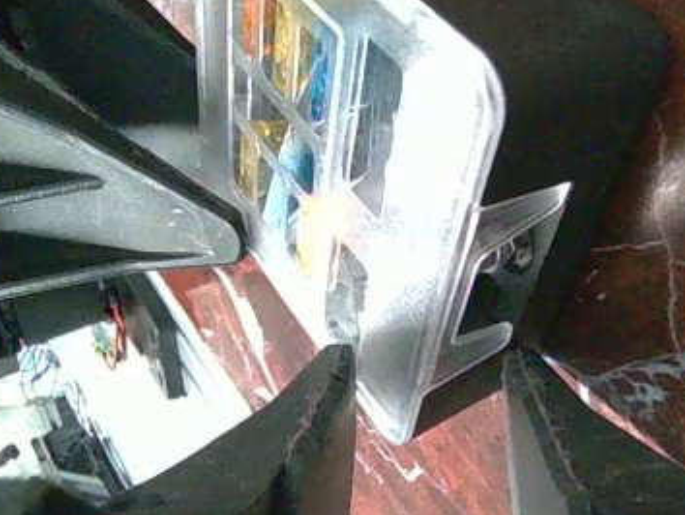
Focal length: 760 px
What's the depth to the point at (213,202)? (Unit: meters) 0.174 meters
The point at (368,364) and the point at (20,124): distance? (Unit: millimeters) 90 millimeters
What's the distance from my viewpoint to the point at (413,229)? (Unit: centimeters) 11.6 centimeters
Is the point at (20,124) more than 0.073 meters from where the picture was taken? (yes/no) yes
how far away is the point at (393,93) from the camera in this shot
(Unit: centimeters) 10.8 centimeters
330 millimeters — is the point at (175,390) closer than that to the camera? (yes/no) no
